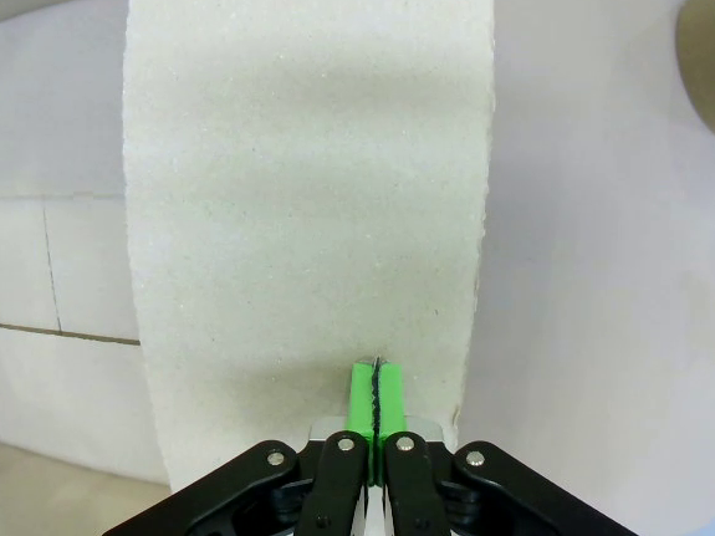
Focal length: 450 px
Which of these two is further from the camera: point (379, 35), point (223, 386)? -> point (223, 386)
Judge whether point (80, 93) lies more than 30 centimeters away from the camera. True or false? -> false
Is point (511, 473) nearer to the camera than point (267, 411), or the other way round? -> point (511, 473)
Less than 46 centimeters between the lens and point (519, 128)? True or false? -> true
